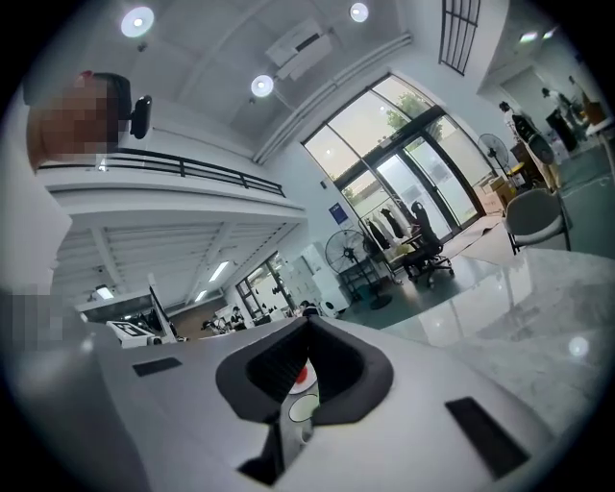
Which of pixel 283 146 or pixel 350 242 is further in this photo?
pixel 283 146

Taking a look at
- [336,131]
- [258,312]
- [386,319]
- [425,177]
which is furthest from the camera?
[258,312]

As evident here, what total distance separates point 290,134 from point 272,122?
1028 millimetres

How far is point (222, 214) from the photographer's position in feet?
6.081

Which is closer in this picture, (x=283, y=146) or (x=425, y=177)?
(x=425, y=177)

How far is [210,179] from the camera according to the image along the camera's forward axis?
2.177 m

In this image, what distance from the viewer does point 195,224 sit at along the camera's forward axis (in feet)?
6.580

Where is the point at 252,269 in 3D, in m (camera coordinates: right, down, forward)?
(-1.960, 0.897, 4.873)

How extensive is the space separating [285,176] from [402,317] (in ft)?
13.497

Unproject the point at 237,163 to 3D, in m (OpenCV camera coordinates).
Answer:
(-1.808, -2.068, 3.252)

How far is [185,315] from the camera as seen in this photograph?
4060 mm

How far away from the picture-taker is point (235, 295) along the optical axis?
526.1 centimetres

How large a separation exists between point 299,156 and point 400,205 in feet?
9.442

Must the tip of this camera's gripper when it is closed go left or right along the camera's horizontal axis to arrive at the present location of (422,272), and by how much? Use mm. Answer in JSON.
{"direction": "right", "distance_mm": 1945}

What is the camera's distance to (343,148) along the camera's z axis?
3.325 m

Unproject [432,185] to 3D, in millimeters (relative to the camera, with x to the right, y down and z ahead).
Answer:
(2736, -1276, 2478)

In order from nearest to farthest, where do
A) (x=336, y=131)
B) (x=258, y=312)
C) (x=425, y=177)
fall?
(x=425, y=177) → (x=336, y=131) → (x=258, y=312)

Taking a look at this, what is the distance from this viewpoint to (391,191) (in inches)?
115.79

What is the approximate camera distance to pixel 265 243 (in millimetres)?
4402

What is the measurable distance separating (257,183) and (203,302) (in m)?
4.941

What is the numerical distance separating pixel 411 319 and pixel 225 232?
273.9 cm

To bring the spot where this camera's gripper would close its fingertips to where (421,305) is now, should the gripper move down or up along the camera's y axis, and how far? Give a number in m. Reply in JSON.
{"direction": "down", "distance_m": 0.711}

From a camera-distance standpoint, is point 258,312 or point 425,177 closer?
point 425,177

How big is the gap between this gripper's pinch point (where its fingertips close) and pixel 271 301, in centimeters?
522.0

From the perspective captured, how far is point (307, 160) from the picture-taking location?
3.562 m

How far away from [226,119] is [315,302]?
17.892 feet

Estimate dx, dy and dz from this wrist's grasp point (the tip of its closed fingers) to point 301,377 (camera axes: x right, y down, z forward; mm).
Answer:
(-17, 423, 304)
